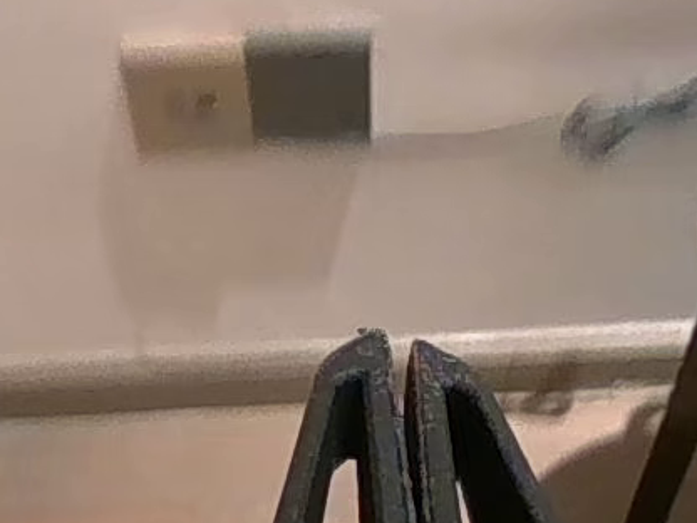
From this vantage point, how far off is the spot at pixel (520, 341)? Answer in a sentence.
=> The spot at pixel (520, 341) has a depth from the camera of 44.4 inches.
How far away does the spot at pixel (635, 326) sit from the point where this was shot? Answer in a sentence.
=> The spot at pixel (635, 326) sits 45.2 inches from the camera.
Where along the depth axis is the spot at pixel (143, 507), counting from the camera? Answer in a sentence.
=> The depth of the spot at pixel (143, 507) is 42.3 inches.
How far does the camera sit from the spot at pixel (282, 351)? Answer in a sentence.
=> The estimated depth of the spot at pixel (282, 351) from the camera is 43.9 inches.
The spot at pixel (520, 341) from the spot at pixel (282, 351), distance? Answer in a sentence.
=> The distance from the spot at pixel (520, 341) to the spot at pixel (282, 351) is 9.6 inches.
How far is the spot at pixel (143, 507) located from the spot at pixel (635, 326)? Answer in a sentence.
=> The actual distance between the spot at pixel (143, 507) and the spot at pixel (635, 326) is close to 21.3 inches.
